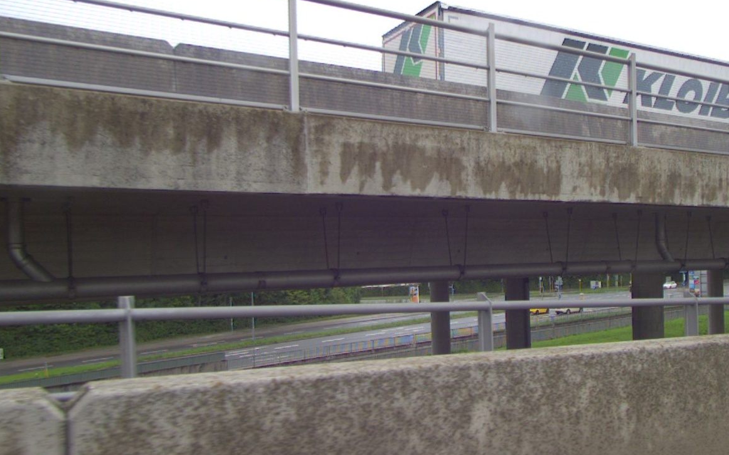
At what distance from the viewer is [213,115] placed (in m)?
5.12

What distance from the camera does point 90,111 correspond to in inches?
185

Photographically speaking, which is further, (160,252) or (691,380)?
(160,252)

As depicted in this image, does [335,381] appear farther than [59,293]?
Yes

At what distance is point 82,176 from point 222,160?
41.1 inches

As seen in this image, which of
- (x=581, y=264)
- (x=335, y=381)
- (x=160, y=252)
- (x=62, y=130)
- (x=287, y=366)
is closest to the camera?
(x=62, y=130)

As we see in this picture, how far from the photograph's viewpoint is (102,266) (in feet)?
26.2

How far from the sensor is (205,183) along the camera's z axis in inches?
199

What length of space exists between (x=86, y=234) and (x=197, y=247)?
53.5 inches

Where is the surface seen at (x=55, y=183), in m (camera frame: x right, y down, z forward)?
(-2.22, -0.30, 4.58)

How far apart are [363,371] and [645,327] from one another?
26.0 meters

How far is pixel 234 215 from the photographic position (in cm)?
860

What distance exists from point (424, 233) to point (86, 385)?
45869mm

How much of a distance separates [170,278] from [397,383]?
3720 cm

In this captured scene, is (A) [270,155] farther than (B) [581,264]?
No

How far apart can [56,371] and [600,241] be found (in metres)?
46.2

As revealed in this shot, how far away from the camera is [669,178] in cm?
783

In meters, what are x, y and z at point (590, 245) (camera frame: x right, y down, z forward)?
(4.52, 0.35, 12.13)

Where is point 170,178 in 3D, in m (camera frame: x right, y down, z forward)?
(-1.51, -0.36, 4.94)

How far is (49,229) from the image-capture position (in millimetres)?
7617

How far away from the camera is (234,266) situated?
8808 millimetres

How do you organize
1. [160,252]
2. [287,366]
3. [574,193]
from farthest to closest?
[287,366]
[160,252]
[574,193]

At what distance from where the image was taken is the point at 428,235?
33.6 feet
